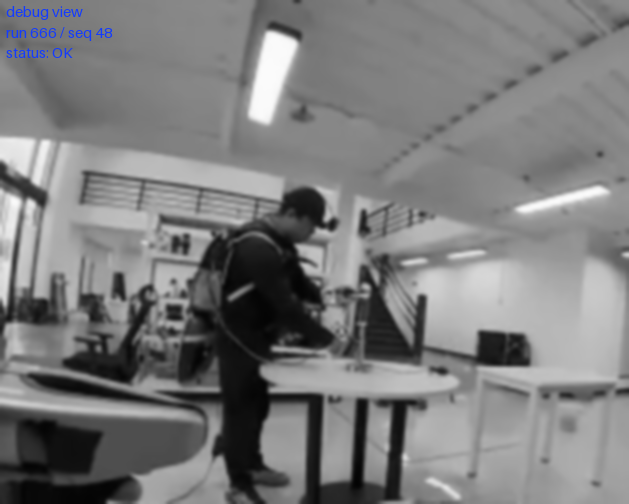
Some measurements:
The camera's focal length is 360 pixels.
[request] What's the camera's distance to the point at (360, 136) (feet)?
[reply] 12.7 feet
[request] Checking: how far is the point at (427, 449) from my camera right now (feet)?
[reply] 8.1 feet
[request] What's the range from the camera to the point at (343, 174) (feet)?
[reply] 15.5 feet
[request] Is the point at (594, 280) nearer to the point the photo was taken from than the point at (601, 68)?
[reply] no
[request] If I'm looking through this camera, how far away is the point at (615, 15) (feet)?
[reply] 4.9 feet
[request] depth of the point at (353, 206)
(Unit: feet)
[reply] 15.3 feet
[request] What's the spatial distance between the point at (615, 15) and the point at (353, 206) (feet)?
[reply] 11.4 feet
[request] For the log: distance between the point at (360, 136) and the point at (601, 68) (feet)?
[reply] 8.2 feet
